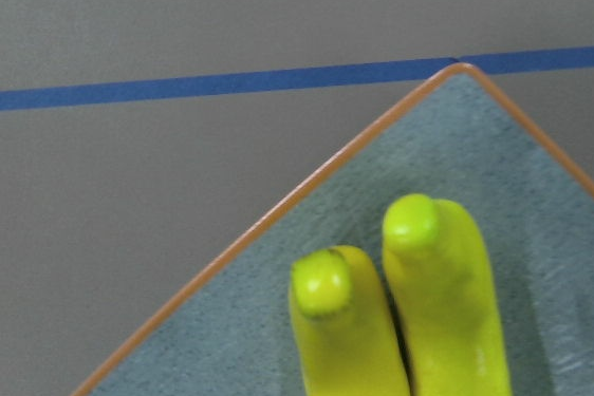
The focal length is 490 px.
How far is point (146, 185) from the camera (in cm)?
23.9
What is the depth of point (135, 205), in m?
0.238
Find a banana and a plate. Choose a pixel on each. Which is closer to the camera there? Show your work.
Banana: at (435, 257), depth ≈ 13.6 cm
Plate: at (586, 287), depth ≈ 17.4 cm
Depths: 13.6 < 17.4
Closer: banana
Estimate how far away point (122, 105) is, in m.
0.244
